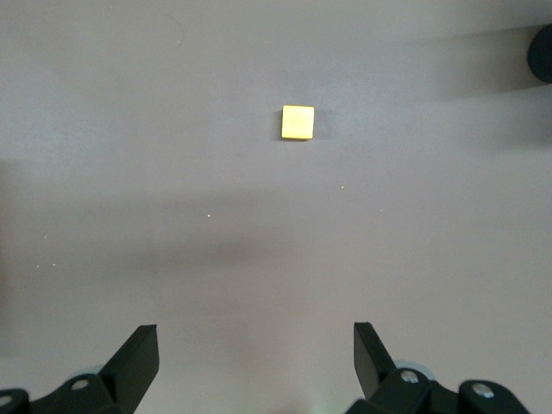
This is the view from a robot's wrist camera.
How far off is point <525, 348> from whoever took this picture (centimeters)? Roughly is fine. Return JSON. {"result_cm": 65}
Can you estimate how far point <160, 55> is from point <213, 25> (centimeters)? Roughly is fine. Return JSON. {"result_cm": 10}
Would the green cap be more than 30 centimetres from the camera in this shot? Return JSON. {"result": null}
Can you measure point <434, 203> to the block near <297, 122> (centimeters)? Roughly is fine. Return JSON. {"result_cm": 29}
